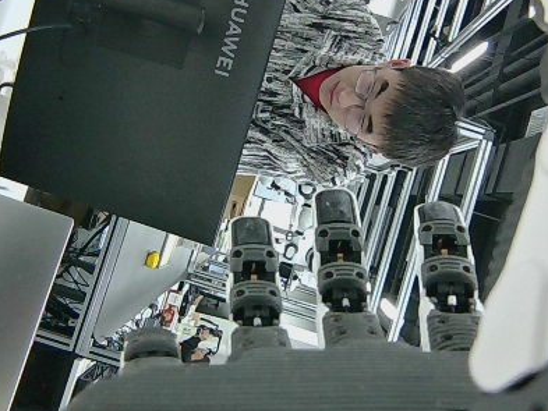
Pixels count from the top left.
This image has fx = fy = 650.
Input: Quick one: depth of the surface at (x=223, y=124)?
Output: The depth is 80.4 cm.
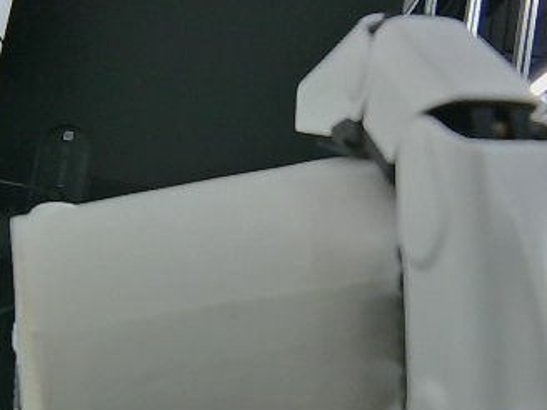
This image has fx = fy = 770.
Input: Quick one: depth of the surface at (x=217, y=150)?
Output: The depth is 61.1 cm.
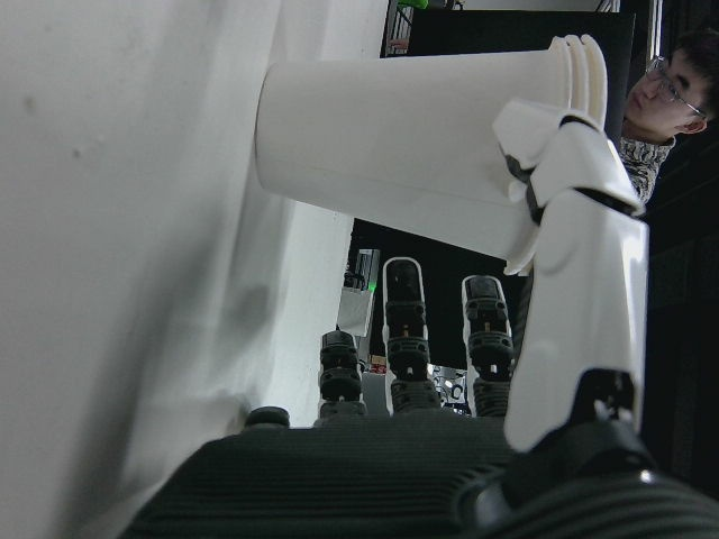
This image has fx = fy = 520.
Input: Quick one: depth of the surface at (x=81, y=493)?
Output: The depth is 11.2 cm.
